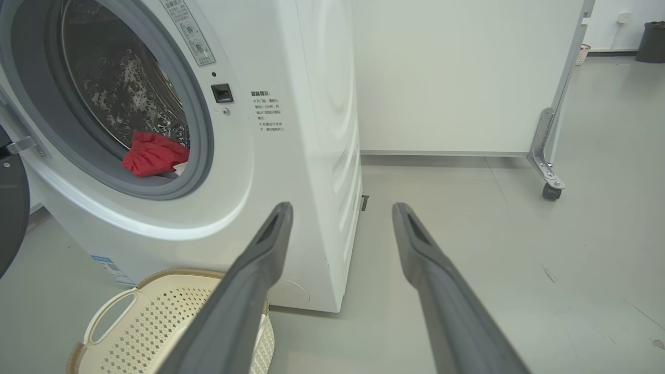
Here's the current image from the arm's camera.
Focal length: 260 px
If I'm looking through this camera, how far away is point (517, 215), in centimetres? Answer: roughly 72.0 centimetres
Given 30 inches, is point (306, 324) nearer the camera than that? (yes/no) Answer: yes
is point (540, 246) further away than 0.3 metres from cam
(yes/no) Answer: yes
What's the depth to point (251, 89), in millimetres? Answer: roughly 267 millimetres
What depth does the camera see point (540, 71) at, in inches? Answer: roughly 28.7 inches
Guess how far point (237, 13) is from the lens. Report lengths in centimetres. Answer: roughly 23.1 centimetres
